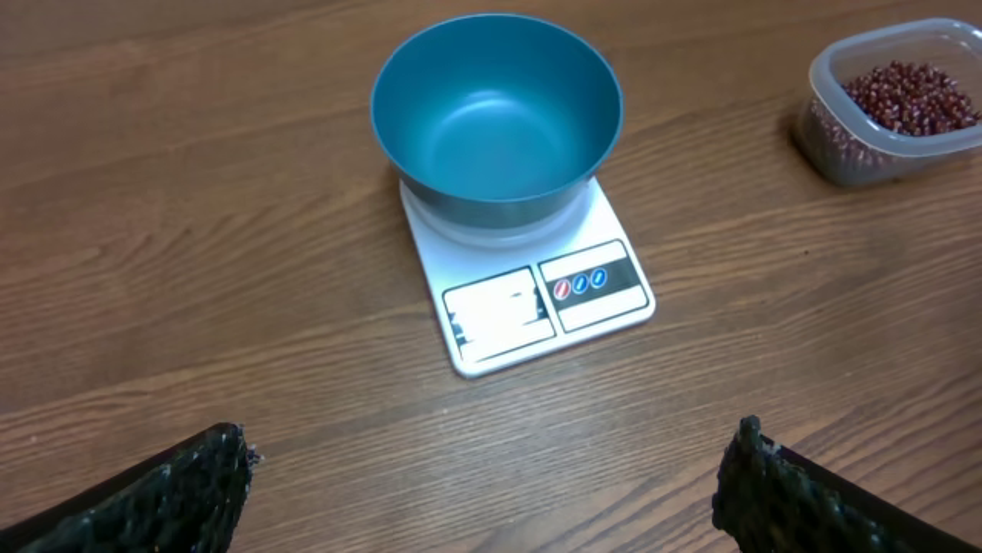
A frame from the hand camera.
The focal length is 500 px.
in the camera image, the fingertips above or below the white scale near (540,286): below
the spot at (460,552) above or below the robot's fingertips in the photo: below
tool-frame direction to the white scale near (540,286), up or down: down
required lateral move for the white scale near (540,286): right
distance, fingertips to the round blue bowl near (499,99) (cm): 35.4
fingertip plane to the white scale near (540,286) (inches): 9.9
